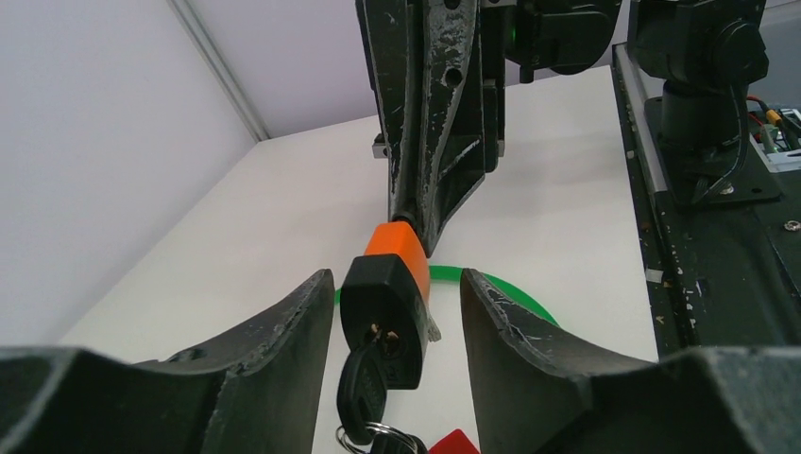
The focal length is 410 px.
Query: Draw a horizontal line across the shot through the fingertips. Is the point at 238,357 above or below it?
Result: The point at 238,357 appears below the fingertips in the shot.
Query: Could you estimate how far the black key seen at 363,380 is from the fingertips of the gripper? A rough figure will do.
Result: It measures 2 in.
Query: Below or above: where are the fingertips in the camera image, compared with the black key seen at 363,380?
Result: In the camera image, the fingertips are above the black key seen at 363,380.
